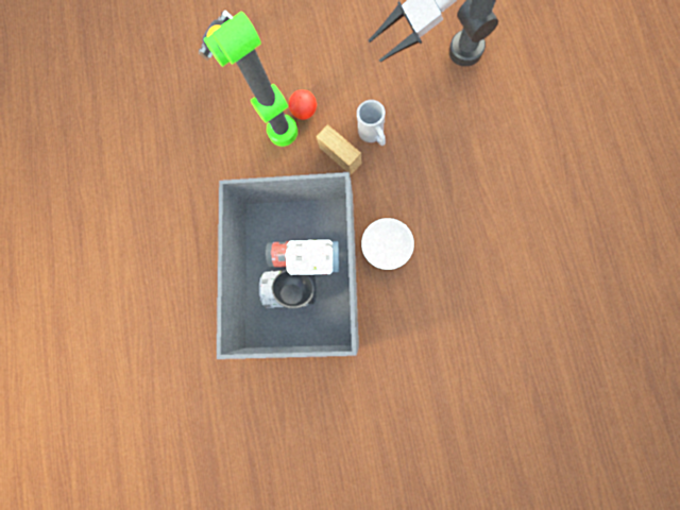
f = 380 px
The bowl seen at [387, 243] and the mug seen at [371, 116] are 350 mm apart.
The z-distance from the camera to the bowl seen at [387, 243] is 999 mm.
The photo places pixel [457, 173] at a depth of 1015 mm.
The estimated depth of the block seen at [339, 149] from the camera is 978 mm.
The estimated distance from pixel [371, 232] to pixel [3, 472] is 1138 mm.
Looking through the camera, the mug seen at [371, 116] is about 1037 mm away.
The distance between the lens and pixel [295, 312] is 992 mm.
